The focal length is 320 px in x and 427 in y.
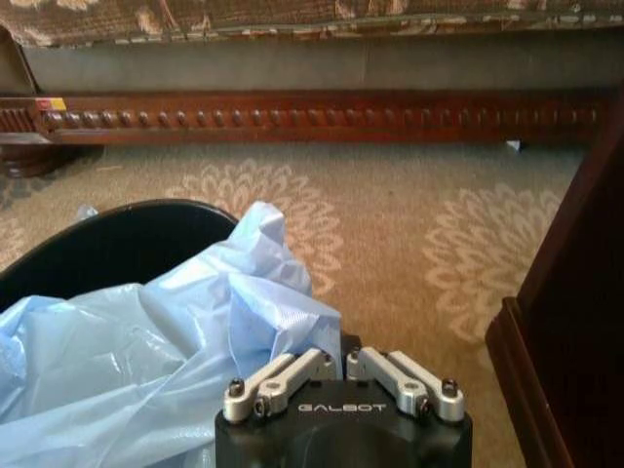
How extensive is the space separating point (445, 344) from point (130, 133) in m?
0.683

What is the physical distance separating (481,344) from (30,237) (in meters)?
0.851

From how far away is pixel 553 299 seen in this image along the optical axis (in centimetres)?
36.9

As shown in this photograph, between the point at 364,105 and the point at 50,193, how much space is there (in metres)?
0.721

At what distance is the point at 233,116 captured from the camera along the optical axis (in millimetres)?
651

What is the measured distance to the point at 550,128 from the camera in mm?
659

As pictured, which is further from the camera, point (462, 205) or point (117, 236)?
point (462, 205)

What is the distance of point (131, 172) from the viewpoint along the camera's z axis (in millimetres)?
753

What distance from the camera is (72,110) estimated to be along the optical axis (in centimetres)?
64.8

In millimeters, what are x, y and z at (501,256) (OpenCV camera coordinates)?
(341, 24, 577)

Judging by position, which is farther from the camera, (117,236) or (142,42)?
(142,42)

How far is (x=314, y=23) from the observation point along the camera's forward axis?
49.7 centimetres

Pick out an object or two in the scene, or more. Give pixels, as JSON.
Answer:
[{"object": "bag", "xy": [195, 341]}]

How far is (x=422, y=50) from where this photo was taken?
0.596m

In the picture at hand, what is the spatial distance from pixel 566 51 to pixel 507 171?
202 millimetres

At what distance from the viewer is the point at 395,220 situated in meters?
0.642

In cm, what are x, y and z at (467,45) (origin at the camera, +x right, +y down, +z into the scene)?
(28.6, -27.3, 59.2)

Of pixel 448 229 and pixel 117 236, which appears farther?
pixel 448 229
